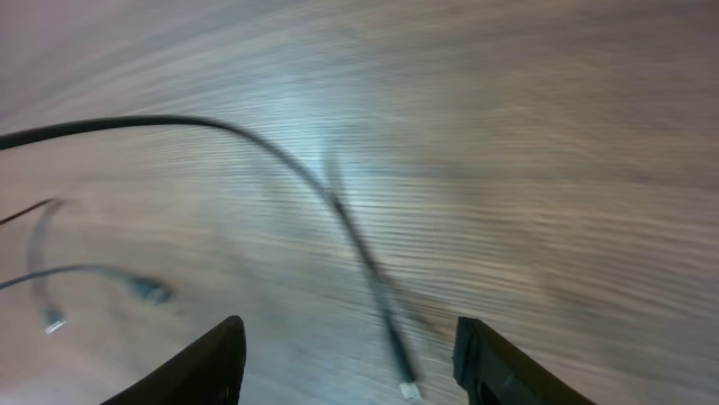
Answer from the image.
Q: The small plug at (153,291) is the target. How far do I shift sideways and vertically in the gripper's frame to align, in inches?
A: Left 6.7 in and down 4.8 in.
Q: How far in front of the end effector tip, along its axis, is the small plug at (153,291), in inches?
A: 6.7 in.
